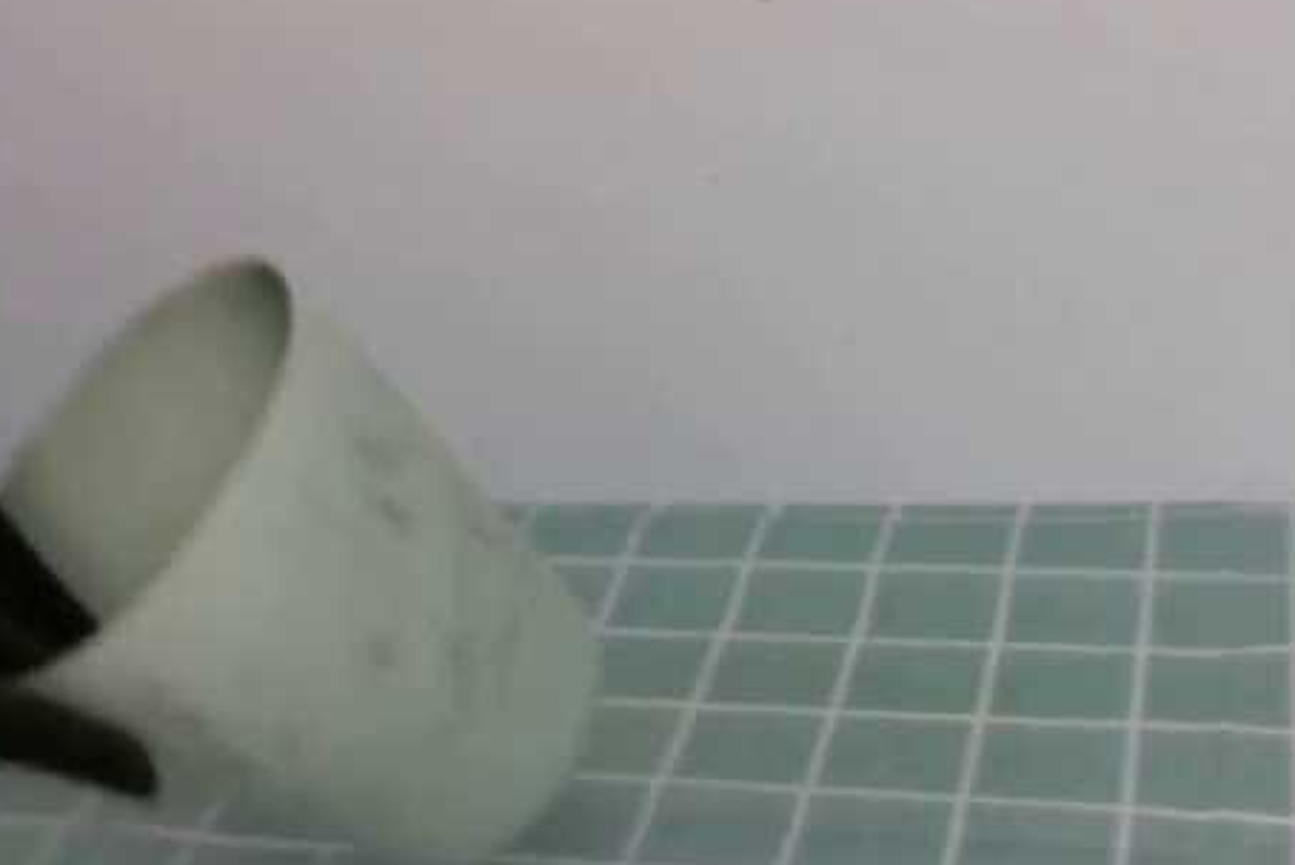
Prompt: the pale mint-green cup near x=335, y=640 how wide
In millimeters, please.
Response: Roughly 78 mm

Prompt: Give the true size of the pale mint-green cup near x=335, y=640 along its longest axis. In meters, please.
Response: Roughly 0.120 m

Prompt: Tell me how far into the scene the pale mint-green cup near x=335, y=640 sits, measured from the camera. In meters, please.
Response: Roughly 0.290 m

